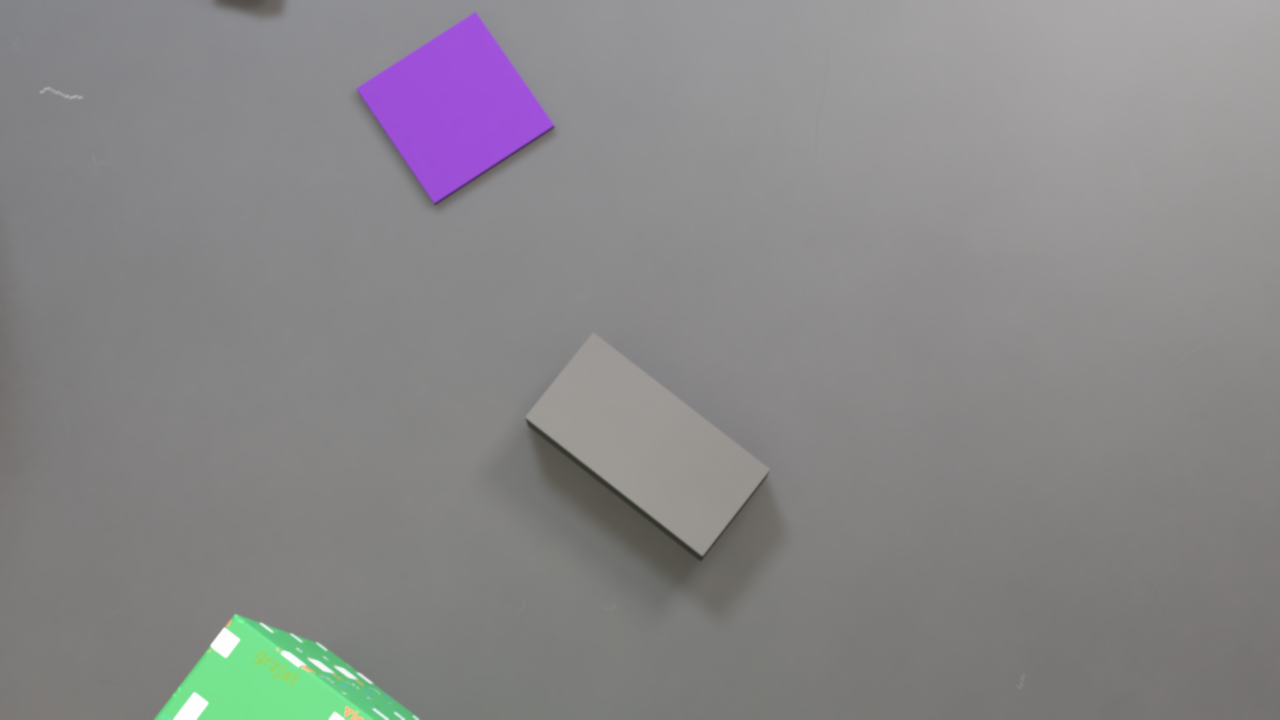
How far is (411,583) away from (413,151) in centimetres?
14.4

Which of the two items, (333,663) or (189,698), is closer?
(189,698)

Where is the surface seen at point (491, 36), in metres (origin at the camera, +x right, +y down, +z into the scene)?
(-0.050, -0.110, 0.753)

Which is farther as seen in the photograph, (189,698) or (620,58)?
(620,58)

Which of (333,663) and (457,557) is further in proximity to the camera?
(457,557)

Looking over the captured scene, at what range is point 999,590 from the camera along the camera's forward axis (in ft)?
2.372

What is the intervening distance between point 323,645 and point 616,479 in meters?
0.110

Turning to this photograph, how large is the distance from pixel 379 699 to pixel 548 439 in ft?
0.357

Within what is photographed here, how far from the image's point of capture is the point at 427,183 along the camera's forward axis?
74.4 cm

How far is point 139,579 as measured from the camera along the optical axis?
2.374 ft

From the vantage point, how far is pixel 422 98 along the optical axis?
0.749 metres

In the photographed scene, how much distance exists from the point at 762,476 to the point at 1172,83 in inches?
7.78

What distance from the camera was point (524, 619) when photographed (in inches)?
28.40

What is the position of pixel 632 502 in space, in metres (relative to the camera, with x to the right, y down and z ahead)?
(-0.002, 0.046, 0.711)

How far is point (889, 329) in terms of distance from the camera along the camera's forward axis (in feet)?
2.422

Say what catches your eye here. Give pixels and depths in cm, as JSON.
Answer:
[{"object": "block", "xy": [647, 446], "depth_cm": 71.1}]

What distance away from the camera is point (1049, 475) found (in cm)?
73.0

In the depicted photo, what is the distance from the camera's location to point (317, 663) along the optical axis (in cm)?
61.3
